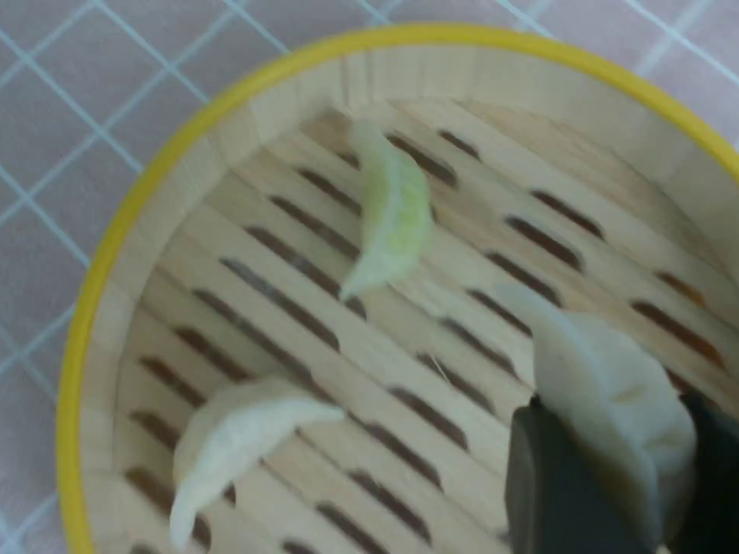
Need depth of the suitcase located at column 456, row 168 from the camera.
not visible

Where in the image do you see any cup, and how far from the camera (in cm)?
can't see any cup

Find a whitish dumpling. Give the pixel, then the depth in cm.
column 623, row 400, 10.0 cm

